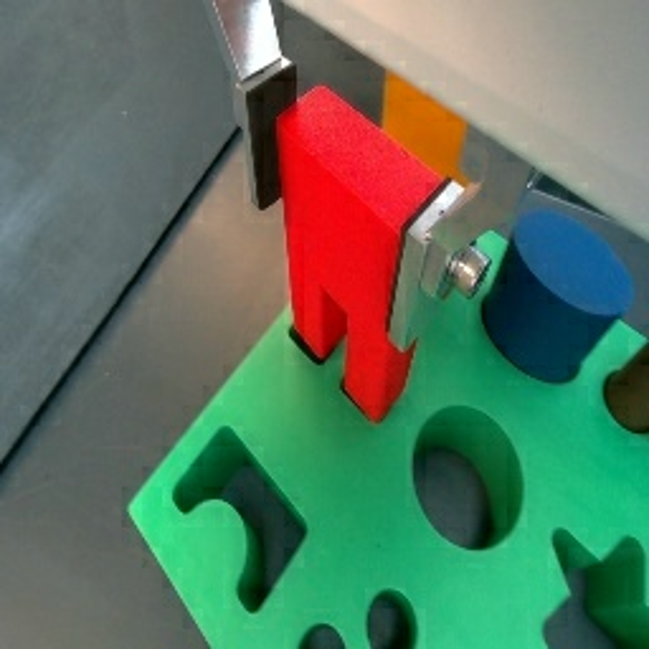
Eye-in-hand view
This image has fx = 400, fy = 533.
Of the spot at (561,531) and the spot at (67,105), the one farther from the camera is the spot at (67,105).
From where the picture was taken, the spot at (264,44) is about 5.4 inches away.
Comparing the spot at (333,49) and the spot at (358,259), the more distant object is the spot at (333,49).
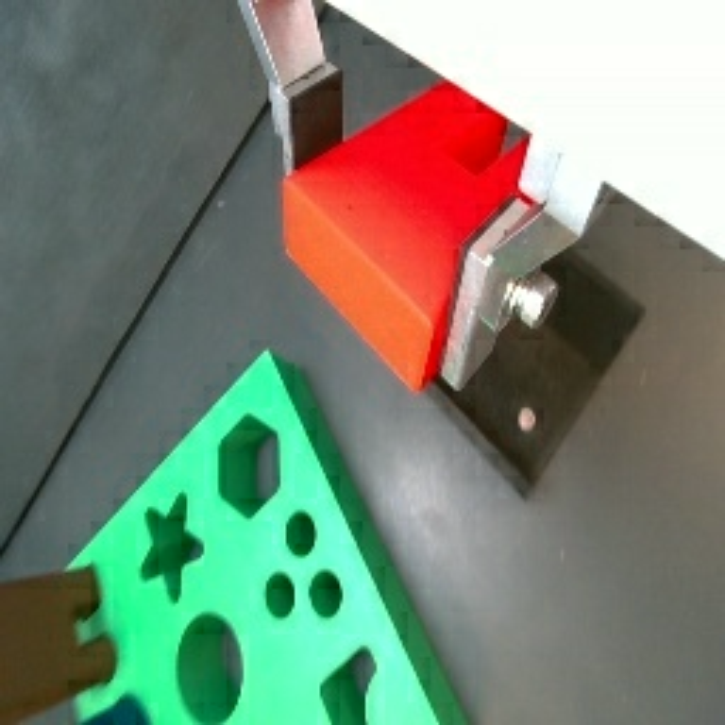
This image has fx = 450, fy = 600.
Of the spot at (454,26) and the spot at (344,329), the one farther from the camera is the spot at (344,329).
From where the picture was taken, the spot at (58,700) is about 10.9 inches away.
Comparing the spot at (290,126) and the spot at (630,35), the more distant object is the spot at (290,126).
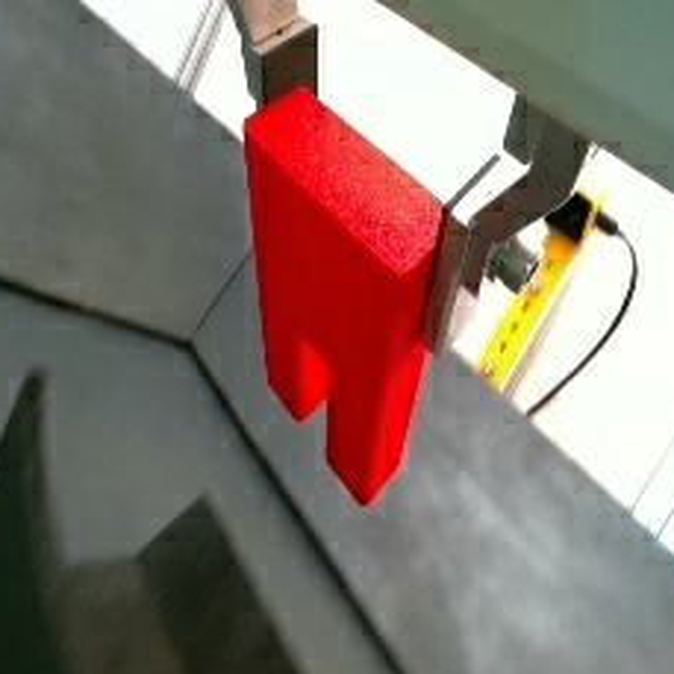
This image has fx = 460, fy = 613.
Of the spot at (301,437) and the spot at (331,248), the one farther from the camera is the spot at (301,437).
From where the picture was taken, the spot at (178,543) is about 8.9 inches away.
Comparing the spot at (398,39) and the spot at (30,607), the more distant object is the spot at (398,39).
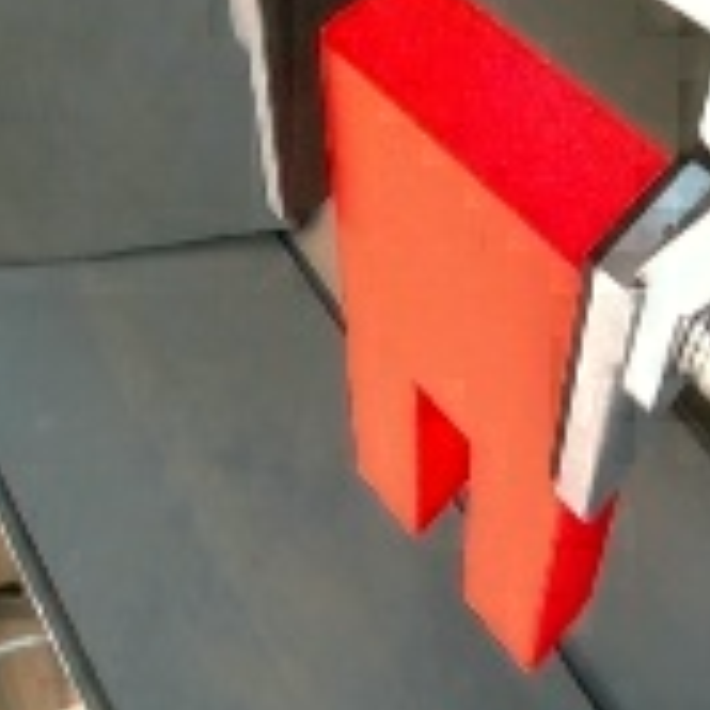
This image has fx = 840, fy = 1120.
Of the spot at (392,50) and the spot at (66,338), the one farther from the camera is the spot at (66,338).
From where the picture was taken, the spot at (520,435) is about 5.9 inches away.
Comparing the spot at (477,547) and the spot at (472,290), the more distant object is the spot at (477,547).
